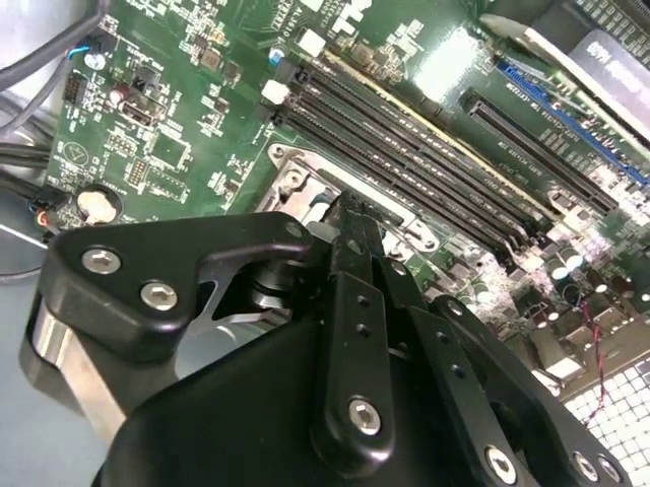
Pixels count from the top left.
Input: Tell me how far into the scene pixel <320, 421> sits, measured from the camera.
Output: It's 6.1cm away.
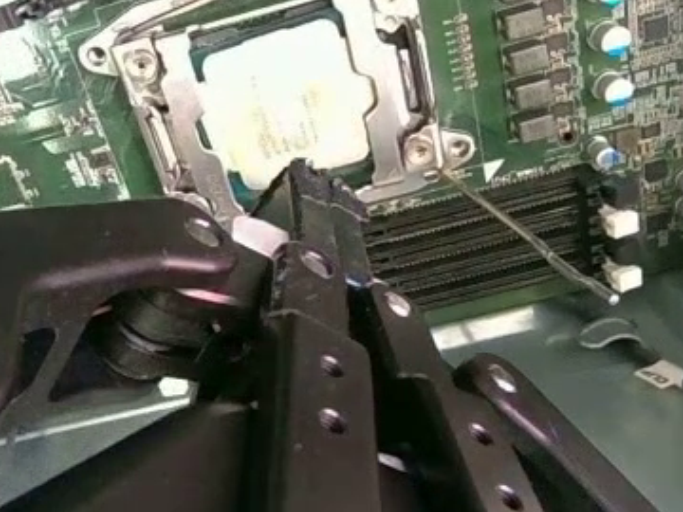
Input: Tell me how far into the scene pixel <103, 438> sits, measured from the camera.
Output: It's 25.2cm away.
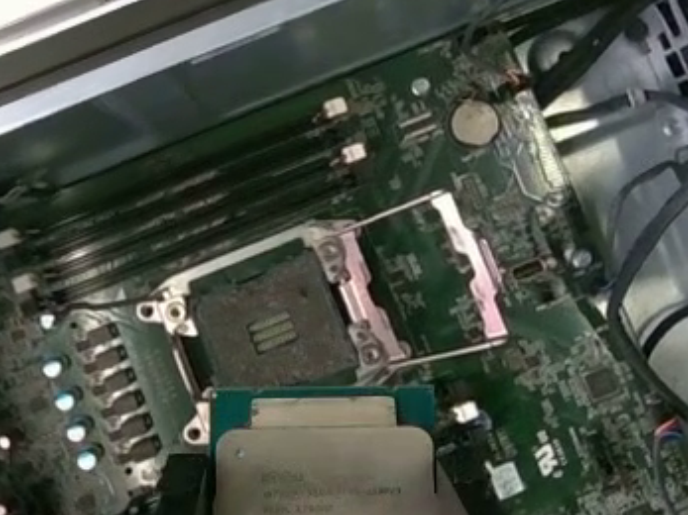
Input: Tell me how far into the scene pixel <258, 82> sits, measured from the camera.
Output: It's 29.2cm away.
